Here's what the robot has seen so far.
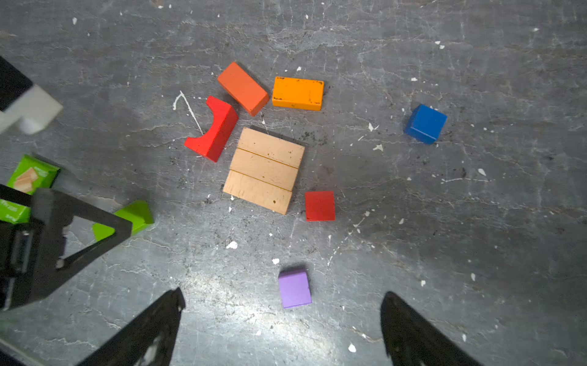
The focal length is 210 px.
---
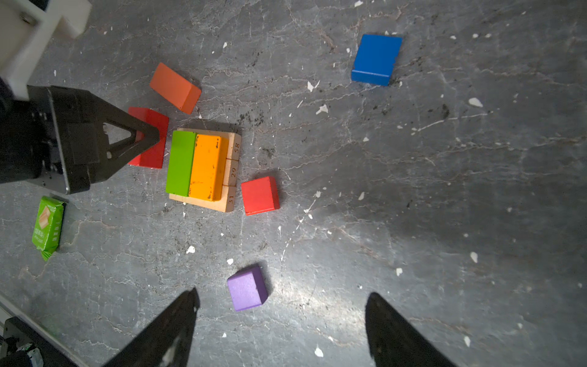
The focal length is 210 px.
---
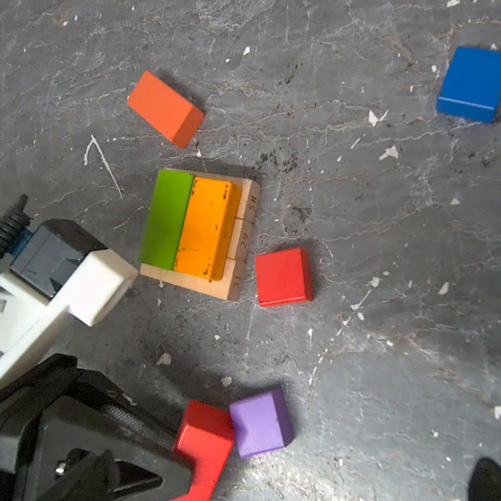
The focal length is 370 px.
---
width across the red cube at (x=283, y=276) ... 0.033 meters.
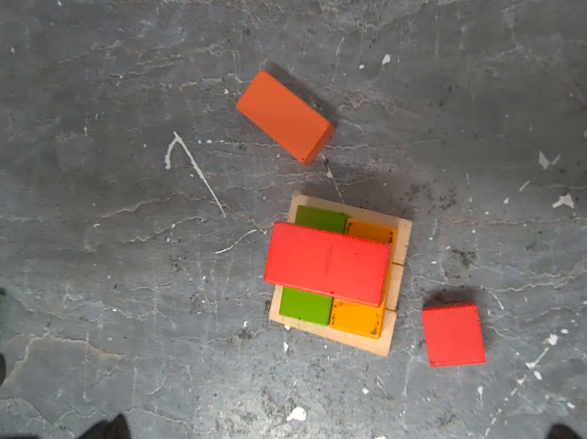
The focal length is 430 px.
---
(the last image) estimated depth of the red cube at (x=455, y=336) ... 0.234 meters.
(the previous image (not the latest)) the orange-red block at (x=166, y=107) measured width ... 0.030 meters.
